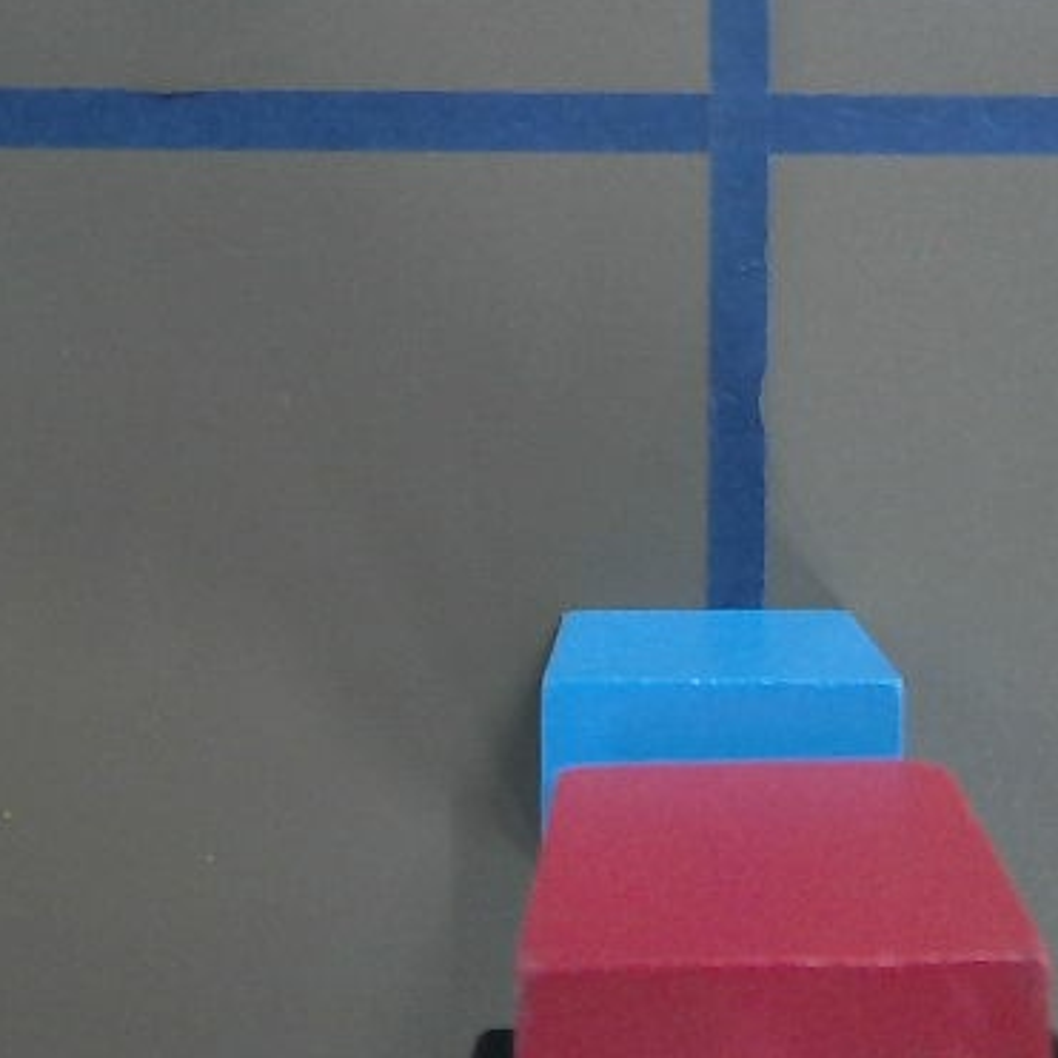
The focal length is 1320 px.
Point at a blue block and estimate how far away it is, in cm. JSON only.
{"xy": [645, 685], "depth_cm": 17.5}
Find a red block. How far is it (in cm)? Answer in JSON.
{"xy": [725, 908], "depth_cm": 13.3}
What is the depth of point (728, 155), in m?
0.223
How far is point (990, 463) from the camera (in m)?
0.225
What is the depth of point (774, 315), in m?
0.224
